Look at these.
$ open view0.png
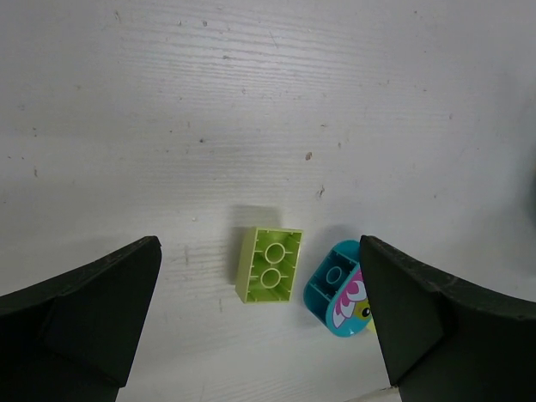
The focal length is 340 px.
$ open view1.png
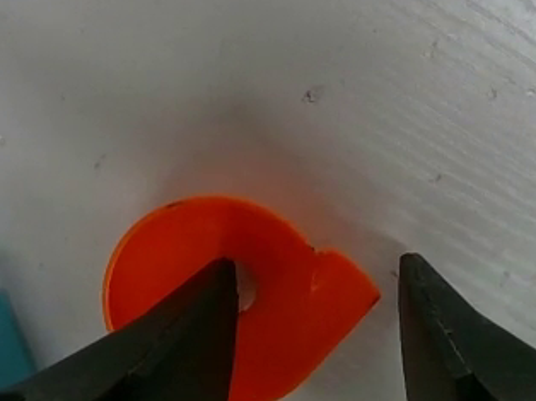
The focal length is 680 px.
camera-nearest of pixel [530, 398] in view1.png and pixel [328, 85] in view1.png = pixel [530, 398] in view1.png
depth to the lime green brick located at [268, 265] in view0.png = 8 inches
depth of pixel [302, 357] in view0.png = 10 inches
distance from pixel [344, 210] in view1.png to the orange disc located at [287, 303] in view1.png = 1 inch
